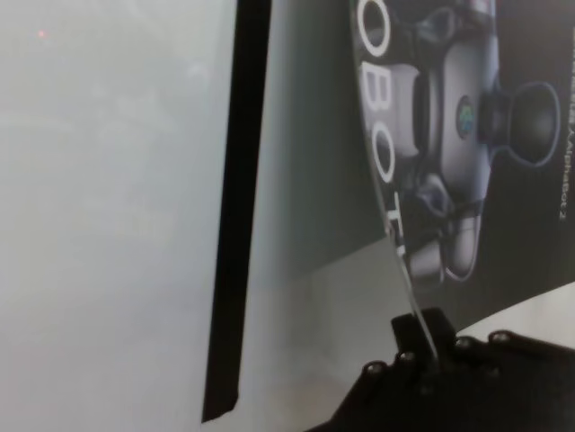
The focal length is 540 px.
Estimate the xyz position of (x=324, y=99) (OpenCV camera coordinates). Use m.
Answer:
(0.011, -0.047, 0.201)

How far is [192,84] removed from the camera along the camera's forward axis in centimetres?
15.7

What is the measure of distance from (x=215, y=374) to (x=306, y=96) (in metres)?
0.101

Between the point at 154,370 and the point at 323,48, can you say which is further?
the point at 323,48

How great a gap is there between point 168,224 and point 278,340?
0.223ft

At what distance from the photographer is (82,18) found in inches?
5.21

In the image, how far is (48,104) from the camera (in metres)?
0.129

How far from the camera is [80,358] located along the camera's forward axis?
0.143m

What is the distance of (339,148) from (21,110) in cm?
11.7

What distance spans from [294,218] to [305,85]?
48 mm

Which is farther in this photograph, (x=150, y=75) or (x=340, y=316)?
(x=340, y=316)

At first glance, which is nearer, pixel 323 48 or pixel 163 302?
pixel 163 302

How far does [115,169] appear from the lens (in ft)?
0.471

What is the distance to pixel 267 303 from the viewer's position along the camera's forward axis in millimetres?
194

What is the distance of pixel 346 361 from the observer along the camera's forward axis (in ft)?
0.774

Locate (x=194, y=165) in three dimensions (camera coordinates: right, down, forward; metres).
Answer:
(-0.030, -0.018, 0.162)

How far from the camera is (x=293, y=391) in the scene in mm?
211

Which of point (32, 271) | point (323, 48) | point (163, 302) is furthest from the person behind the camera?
point (323, 48)

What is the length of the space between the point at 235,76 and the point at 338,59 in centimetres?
5.1

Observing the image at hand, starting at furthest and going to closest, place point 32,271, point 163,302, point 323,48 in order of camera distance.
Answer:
1. point 323,48
2. point 163,302
3. point 32,271

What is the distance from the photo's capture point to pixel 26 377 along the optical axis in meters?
0.133

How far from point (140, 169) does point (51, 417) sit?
2.67 inches

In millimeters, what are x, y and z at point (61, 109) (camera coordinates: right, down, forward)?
(-56, -28, 132)
